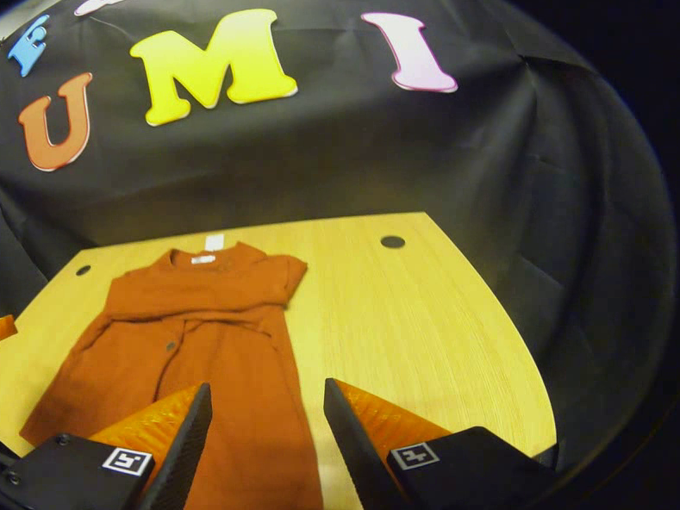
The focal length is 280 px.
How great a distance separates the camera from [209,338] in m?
0.36

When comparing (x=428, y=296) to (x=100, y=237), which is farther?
(x=100, y=237)

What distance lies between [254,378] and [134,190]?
0.62 meters

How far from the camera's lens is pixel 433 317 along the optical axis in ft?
1.37

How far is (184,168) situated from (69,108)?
42.8cm

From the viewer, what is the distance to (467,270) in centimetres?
52.9

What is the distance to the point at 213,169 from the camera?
58.2cm

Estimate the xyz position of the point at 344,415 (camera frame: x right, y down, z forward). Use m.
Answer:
(0.007, 0.081, 0.106)

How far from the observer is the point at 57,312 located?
37.6 cm

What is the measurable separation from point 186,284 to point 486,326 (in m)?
0.54

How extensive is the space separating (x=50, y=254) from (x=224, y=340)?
89.1cm

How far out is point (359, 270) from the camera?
21.23 inches

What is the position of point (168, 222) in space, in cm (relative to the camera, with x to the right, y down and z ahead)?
(-46.2, -10.9, 64.6)

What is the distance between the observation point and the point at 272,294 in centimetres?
43.0

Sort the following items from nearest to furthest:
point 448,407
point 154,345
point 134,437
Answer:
point 134,437
point 448,407
point 154,345

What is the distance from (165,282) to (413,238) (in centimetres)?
56.0

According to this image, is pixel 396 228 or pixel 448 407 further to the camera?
pixel 396 228

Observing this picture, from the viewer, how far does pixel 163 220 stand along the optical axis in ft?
2.10

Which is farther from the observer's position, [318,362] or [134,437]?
[318,362]

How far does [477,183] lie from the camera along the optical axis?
0.73m

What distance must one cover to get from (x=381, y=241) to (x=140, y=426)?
60.2 cm

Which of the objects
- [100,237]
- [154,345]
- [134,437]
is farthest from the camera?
[100,237]

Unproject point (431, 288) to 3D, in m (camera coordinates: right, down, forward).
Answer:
(0.170, 0.064, 0.484)
